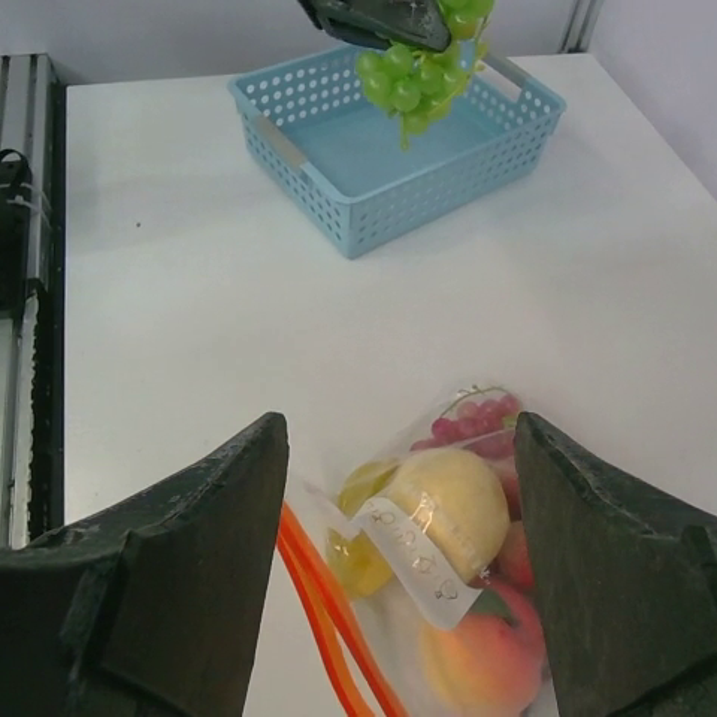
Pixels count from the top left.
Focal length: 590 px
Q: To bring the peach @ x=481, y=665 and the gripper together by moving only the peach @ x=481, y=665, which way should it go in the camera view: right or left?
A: Left.
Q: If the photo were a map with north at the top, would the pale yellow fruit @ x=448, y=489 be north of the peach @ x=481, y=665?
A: Yes.
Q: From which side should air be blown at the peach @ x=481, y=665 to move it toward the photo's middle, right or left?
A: Right.
